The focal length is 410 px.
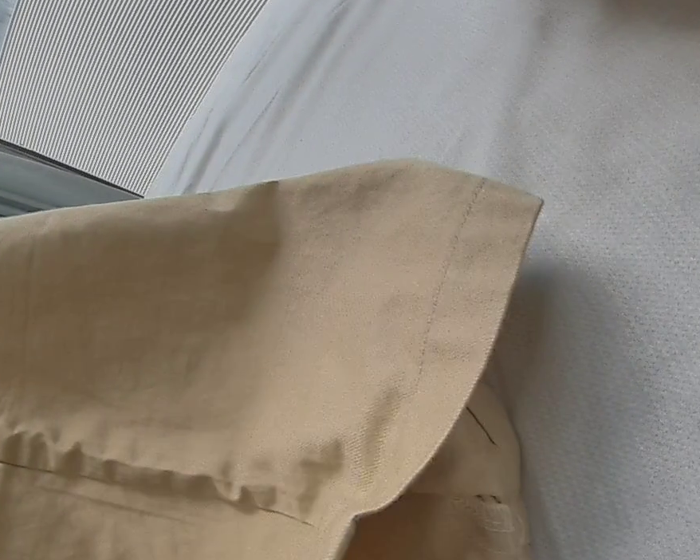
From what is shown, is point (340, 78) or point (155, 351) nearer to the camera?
point (155, 351)

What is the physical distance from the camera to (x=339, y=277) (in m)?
0.130

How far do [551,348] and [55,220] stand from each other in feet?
0.598

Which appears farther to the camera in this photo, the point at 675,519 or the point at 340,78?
the point at 340,78

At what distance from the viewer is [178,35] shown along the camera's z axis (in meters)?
1.033

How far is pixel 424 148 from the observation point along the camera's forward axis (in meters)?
0.208

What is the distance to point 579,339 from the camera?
11.5cm

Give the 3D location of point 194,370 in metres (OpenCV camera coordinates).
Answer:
(-0.057, 0.032, 0.143)

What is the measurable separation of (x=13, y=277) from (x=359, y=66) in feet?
0.904

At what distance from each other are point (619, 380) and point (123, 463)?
0.168m

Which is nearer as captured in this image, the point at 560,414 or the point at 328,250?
the point at 560,414

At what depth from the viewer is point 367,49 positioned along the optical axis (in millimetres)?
312

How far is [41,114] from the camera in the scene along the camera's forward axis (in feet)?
3.491

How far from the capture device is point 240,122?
529mm

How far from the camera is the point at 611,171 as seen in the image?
0.125m

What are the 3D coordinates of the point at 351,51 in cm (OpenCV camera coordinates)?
(0.4, -19.2, 33.5)

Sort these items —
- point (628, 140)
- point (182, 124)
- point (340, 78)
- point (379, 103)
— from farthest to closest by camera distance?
point (182, 124)
point (340, 78)
point (379, 103)
point (628, 140)

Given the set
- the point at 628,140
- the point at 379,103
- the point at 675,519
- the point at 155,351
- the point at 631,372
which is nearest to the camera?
the point at 675,519

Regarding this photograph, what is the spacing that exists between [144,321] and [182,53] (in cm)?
120.1

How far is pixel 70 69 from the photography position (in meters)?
1.008

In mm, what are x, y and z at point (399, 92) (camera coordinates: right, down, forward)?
(31, -115, 249)

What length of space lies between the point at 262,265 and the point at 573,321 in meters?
0.105

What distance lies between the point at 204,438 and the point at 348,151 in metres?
0.200
